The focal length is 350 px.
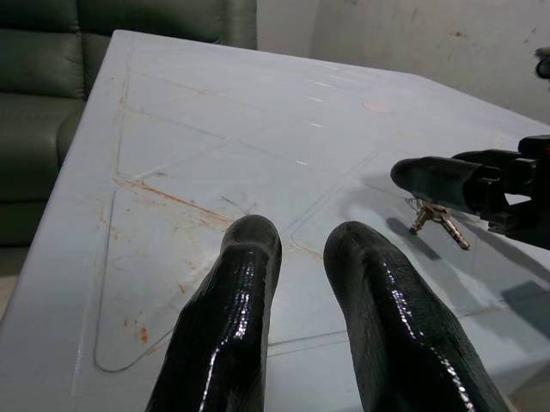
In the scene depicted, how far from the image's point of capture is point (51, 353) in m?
0.128

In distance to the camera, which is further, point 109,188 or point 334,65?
point 334,65

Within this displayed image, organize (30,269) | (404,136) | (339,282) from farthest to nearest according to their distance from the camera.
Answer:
(404,136) > (30,269) > (339,282)

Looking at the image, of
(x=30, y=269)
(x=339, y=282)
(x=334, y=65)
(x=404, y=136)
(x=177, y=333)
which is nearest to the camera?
(x=177, y=333)

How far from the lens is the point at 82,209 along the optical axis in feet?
0.660

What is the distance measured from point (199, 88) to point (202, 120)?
122 mm

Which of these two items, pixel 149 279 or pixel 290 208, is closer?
pixel 149 279

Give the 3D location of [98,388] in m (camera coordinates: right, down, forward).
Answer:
(-0.063, 0.063, 0.120)

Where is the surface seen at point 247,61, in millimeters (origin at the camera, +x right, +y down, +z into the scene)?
(-61, -282, 677)

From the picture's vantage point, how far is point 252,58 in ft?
2.298

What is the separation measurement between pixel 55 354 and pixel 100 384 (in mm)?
23

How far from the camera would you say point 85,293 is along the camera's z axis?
153mm

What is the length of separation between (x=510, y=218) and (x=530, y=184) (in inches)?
0.79

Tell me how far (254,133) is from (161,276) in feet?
0.701

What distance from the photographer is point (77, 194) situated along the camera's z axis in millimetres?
213

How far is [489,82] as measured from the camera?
896 mm

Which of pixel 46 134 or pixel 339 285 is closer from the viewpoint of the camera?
pixel 339 285

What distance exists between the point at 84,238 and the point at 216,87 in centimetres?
34.7

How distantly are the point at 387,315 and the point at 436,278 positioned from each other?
0.158 m

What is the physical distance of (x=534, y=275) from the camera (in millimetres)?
221

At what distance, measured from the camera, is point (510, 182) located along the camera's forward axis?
0.186m

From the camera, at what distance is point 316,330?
15.4cm

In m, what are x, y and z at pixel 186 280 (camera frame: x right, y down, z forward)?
(-0.045, 0.036, 0.169)
